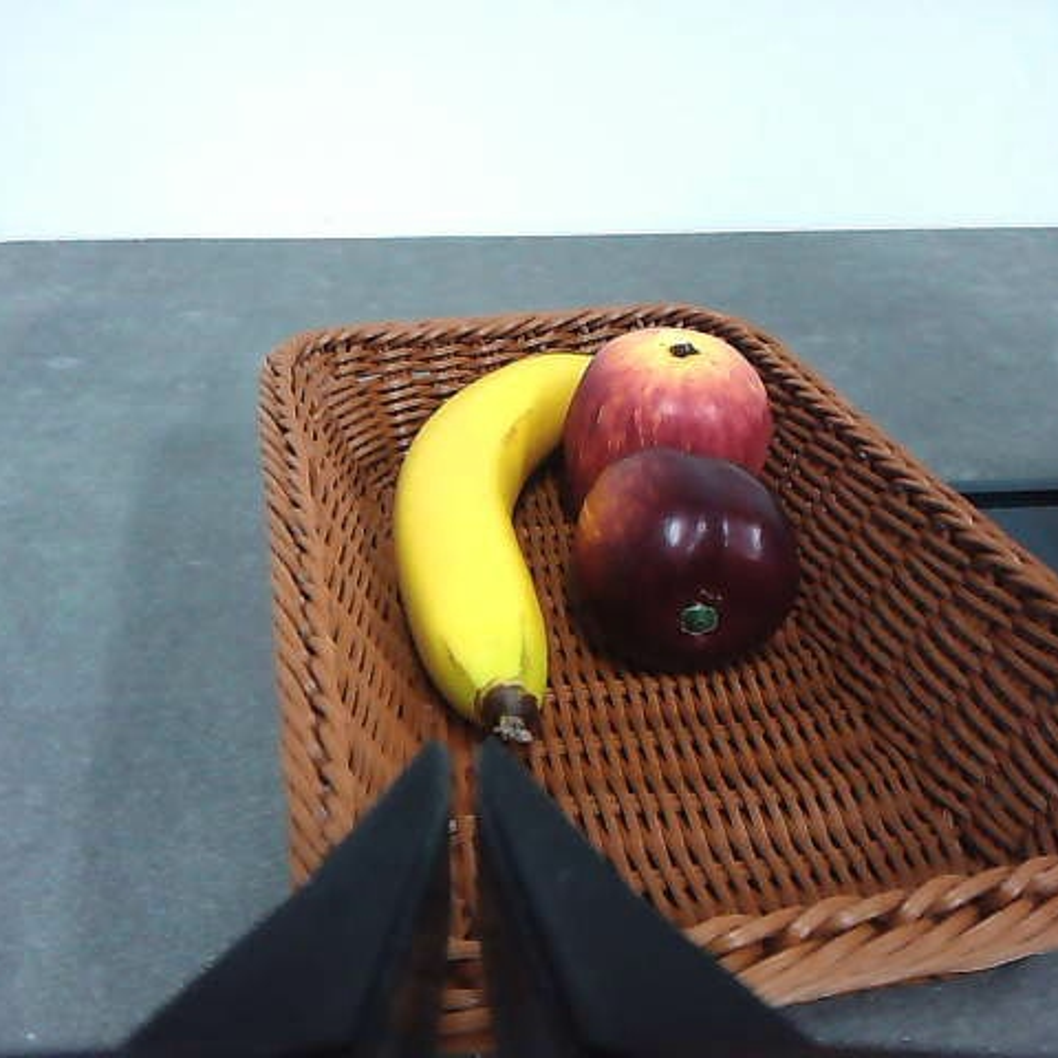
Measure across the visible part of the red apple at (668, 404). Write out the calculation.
Real size ≈ 6.5 cm
Opposite edges: (568, 418), (765, 392)
Size in the image = sqrt((765 - 568)^2 + (418 - 392)^2) = 199 px
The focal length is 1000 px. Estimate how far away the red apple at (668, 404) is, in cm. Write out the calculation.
Depth = focal length * real size / size in the image = 1000 * 6.5 / 199 = 32.7 cm
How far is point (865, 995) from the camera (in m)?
0.22
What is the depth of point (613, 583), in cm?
27.8
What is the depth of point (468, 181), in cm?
66.7
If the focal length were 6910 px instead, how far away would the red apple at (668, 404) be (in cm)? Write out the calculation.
Depth = focal length * real size / size in the image = 6910 * 6.5 / 199 = 225.7 cm
